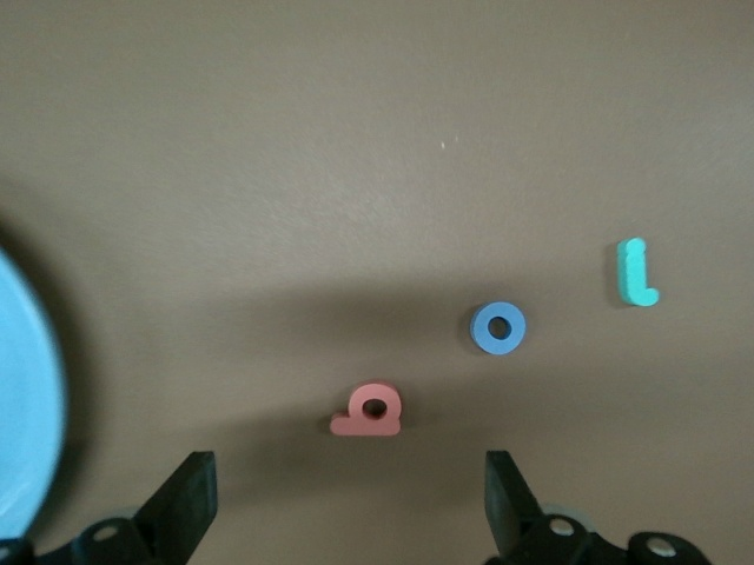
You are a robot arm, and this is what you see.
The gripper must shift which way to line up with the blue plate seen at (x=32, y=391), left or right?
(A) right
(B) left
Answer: B
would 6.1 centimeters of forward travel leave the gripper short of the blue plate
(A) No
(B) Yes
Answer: A
